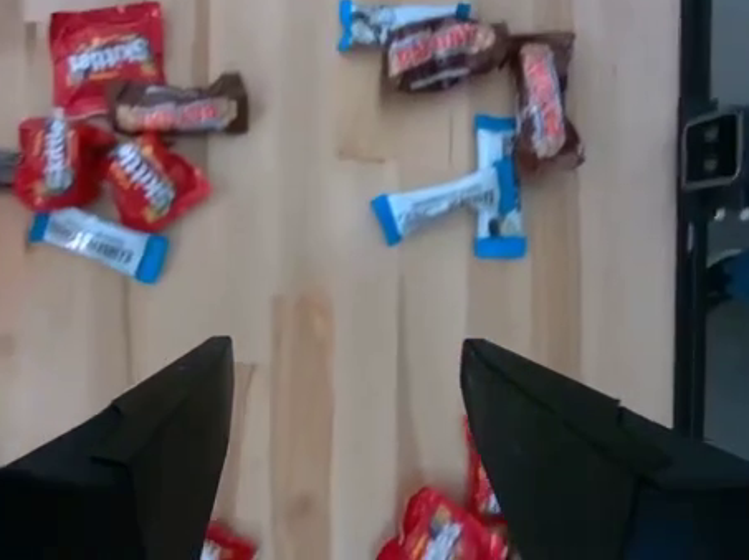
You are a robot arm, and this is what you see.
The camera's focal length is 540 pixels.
Query: Please state the horizontal and vertical adjustment that aligns the gripper's axis with the brown candy bar at (154, 108).
Result: left: 10.7 cm; up: 3.4 cm
Query: need to line up on the red packet at (106, 40), how much each way
Result: left: 14.4 cm; up: 7.7 cm
Query: How far in front of the tool tip does the red packet at (106, 40) sit along the gripper's pointing direction, ignoring sideways offset?
Result: 29.8 cm
Query: Along the gripper's forward direction, how far do the fingertips have left to the brown candy bar at (154, 108)?
Result: 27.0 cm
